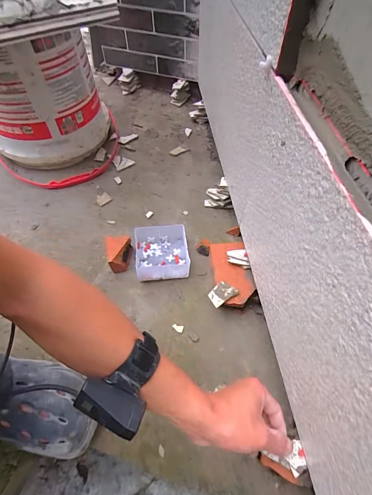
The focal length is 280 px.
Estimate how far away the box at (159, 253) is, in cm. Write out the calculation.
Opposite edges: (162, 225), (162, 280)
Physical size: about 11.8 cm
Apparent size = 280 - 225 = 55 px
Distance = focal length * physical size / apparent size = 280 * 11.8 / 55 = 60.1 cm
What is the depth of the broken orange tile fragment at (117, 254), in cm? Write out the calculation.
Opposite edges: (118, 236), (118, 273)
Physical size: about 8.0 cm
Apparent size = 273 - 236 = 37 px
Distance = focal length * physical size / apparent size = 280 * 8.0 / 37 = 60.5 cm
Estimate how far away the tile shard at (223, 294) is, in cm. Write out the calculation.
Opposite edges: (213, 305), (236, 289)
Physical size: about 5.3 cm
Apparent size = sqrt((236 - 213)^2 + (305 - 289)^2) = 28 px
Distance = focal length * physical size / apparent size = 280 * 5.3 / 28 = 53.0 cm
